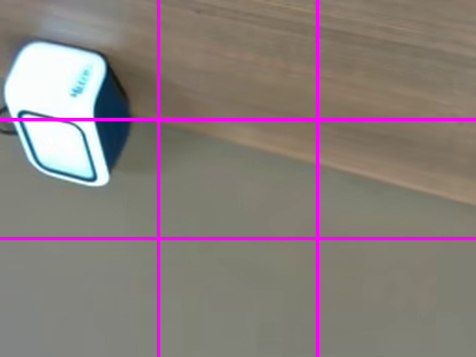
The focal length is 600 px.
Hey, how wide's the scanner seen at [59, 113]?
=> Around 0.125 meters across.
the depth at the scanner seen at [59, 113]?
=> Its depth is about 0.527 meters.
